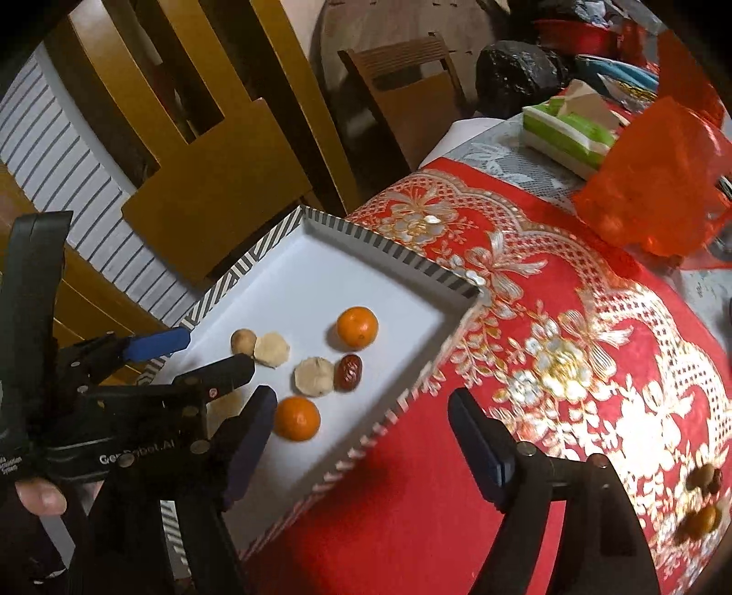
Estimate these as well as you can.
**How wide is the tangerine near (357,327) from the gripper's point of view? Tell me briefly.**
My estimate is 0.031 m.

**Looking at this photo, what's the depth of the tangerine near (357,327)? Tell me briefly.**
It's roughly 0.209 m from the lens.

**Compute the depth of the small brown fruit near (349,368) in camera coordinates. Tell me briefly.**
Roughly 0.205 m from the viewpoint.

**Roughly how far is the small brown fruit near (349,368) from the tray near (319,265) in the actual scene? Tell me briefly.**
Roughly 0.130 m in a straight line.

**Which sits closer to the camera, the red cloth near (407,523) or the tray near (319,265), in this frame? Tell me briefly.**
the red cloth

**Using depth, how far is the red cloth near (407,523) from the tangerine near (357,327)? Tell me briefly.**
Somewhere around 0.149 m.

